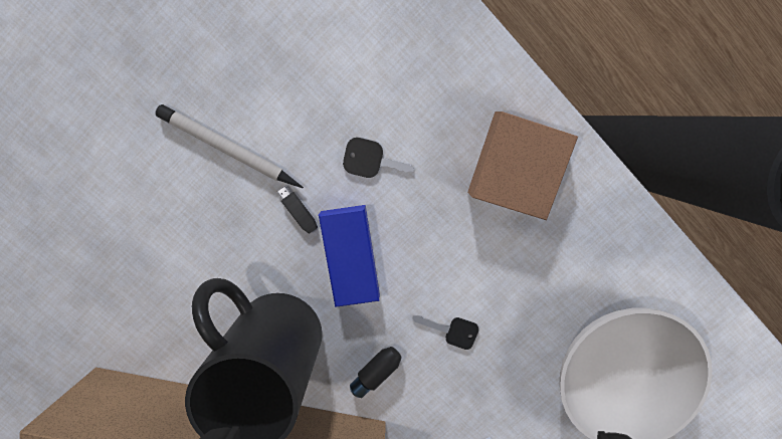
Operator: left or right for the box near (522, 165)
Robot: right
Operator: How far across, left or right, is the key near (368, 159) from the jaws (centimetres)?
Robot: left by 4cm
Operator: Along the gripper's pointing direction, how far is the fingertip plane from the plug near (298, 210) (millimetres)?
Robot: around 275mm
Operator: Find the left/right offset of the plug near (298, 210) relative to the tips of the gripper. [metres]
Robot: left by 0.09m
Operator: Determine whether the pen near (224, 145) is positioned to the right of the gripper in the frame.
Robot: no
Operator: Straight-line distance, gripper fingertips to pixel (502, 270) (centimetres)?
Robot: around 30cm
